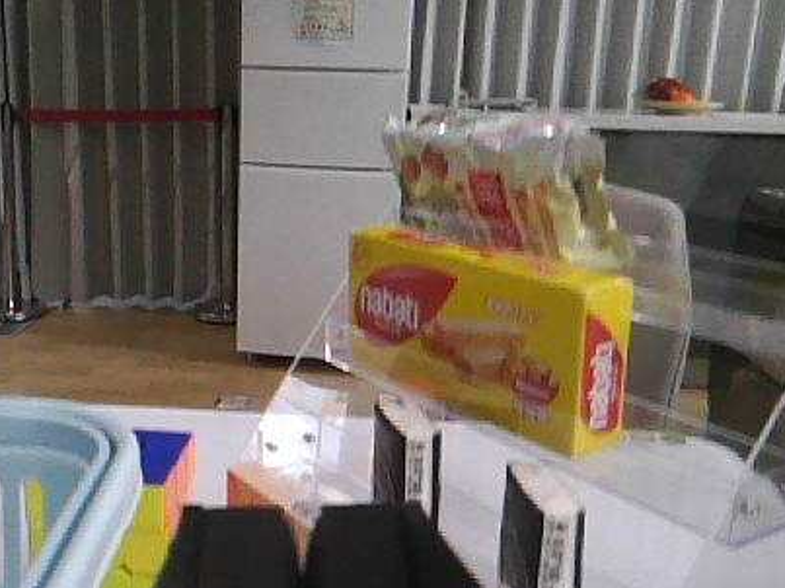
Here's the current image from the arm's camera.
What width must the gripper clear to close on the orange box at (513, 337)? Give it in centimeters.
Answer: 9.4 centimeters.
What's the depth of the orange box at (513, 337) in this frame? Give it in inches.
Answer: 20.5 inches.
